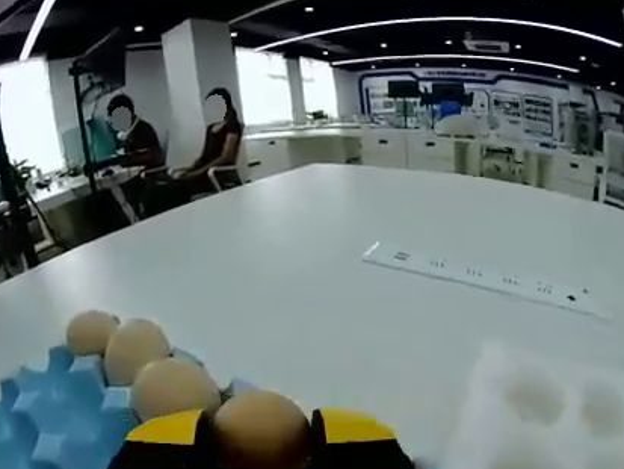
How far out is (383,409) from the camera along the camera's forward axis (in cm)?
16.5

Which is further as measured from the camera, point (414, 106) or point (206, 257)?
point (414, 106)

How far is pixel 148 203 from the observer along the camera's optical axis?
6.649ft

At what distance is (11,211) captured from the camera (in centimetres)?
40.8

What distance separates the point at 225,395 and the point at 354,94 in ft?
24.611

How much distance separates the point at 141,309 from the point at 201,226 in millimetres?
251

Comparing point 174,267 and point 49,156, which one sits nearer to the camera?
point 174,267

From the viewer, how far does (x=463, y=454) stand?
0.339 feet

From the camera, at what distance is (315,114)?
6173 mm

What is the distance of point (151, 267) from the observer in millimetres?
369

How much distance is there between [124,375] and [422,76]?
776.1 centimetres

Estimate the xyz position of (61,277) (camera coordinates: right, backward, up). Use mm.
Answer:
(-355, -349, -56)

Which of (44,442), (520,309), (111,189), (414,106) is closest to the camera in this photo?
(44,442)

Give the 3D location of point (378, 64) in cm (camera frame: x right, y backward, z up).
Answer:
(167.2, -660.1, 395.2)

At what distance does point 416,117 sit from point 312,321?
600.8 centimetres

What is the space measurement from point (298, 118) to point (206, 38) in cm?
289.3

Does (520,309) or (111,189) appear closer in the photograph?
(520,309)

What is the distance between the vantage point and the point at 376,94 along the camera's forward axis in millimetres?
6548

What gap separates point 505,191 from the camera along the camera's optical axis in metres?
0.658

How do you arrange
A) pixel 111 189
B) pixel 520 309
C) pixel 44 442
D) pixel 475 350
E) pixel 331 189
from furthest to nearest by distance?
pixel 111 189, pixel 331 189, pixel 520 309, pixel 475 350, pixel 44 442

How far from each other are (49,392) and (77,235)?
227.4cm

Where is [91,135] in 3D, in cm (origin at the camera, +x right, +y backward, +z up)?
(-115.4, -136.0, 57.1)

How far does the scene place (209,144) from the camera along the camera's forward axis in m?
2.305
